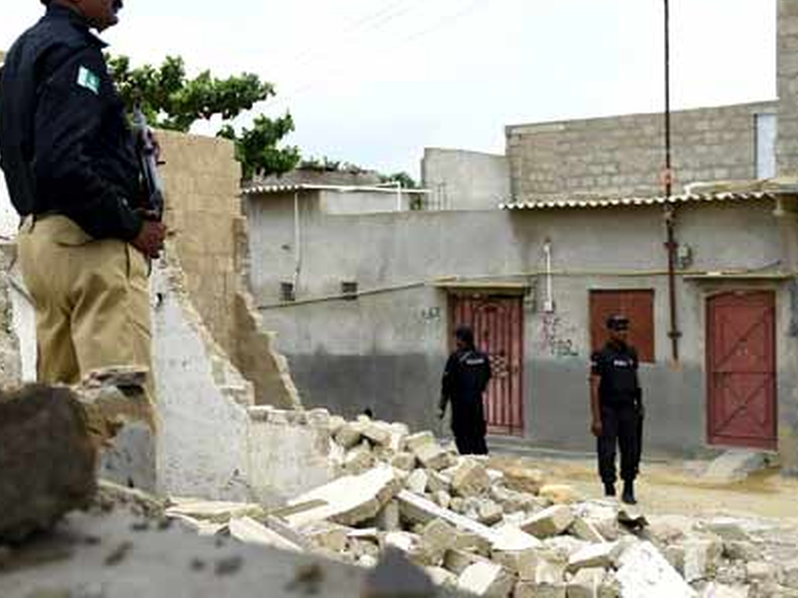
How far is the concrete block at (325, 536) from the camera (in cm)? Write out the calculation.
Edge pixels: (301, 530), (349, 542)
Actual span ≈ 20.3 cm
Apparent span = √((349 - 301)² + (542 - 530)²) = 49 px
Focal length ≈ 1280 px
Depth = focal length × actual span / apparent span = 1280 × 20.3 / 49 = 530.3 cm
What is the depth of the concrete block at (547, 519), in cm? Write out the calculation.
Edge pixels: (521, 530), (573, 508)
Actual span ≈ 29.5 cm
Apparent span = √((573 - 521)² + (530 - 508)²) = 56 px
Depth = focal length × actual span / apparent span = 1280 × 29.5 / 56 = 674.3 cm
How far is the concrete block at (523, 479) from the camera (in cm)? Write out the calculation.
Edge pixels: (502, 474), (543, 484)
Actual span ≈ 27.7 cm
Apparent span = √((543 - 502)² + (484 - 474)²) = 42 px
Depth = focal length × actual span / apparent span = 1280 × 27.7 / 42 = 844.2 cm
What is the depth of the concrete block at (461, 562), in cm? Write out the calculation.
Edge pixels: (443, 565), (484, 558)
Actual span ≈ 18.9 cm
Apparent span = √((484 - 443)² + (565 - 558)²) = 42 px
Depth = focal length × actual span / apparent span = 1280 × 18.9 / 42 = 576.0 cm
